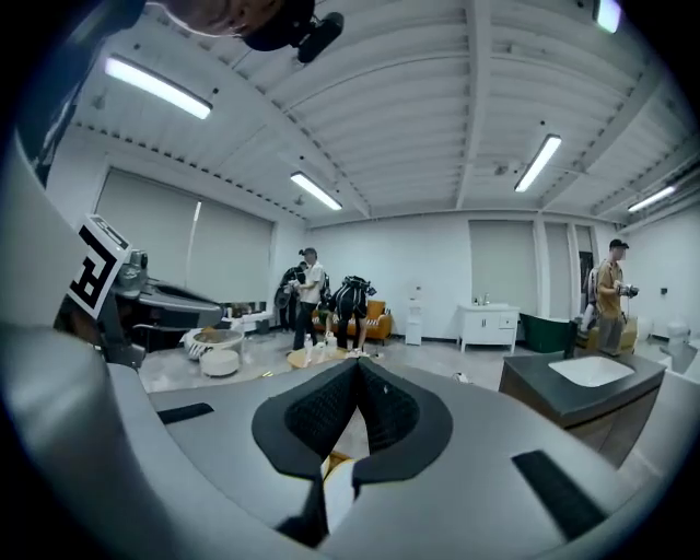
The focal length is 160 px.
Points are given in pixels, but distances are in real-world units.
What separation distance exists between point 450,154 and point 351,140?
51.98 inches

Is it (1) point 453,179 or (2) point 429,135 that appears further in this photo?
(1) point 453,179

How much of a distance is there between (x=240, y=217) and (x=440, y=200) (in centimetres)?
411.3

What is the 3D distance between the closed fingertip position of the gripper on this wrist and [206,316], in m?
0.17

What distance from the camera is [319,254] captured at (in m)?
4.20

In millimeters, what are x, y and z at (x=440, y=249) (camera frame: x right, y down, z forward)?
(1654, -581, 3116)

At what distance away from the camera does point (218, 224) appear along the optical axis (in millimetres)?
2447

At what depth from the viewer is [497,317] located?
2.25 meters

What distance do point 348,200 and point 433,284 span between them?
246.6 cm

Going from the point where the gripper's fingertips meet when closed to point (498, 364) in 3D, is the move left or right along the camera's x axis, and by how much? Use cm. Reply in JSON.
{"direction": "right", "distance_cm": 201.1}

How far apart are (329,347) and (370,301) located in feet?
7.35

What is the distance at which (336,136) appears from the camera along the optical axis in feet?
5.33

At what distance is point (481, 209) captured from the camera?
105.38 inches

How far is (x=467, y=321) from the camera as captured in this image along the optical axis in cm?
246.3

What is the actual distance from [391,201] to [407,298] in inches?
79.84

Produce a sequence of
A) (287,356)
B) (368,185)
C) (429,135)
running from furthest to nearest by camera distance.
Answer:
(368,185) → (287,356) → (429,135)

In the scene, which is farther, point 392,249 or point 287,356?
point 392,249

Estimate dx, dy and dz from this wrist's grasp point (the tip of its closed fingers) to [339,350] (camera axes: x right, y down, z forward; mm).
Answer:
(-172, 635, 1387)

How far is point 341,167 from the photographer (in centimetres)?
223.5

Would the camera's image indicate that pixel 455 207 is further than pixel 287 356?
Yes

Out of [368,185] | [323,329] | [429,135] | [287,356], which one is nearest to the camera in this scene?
[429,135]

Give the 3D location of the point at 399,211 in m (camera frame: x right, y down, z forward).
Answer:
(0.885, -1.436, 3.336)

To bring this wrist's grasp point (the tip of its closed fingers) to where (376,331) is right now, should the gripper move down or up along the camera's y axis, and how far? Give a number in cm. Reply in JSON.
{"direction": "down", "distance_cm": 92.0}

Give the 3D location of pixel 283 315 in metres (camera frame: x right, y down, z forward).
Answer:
(-1.738, 0.864, 3.605)

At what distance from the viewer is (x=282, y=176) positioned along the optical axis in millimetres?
2391

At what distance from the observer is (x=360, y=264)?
376.5 cm

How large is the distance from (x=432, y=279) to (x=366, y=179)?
87.73 inches
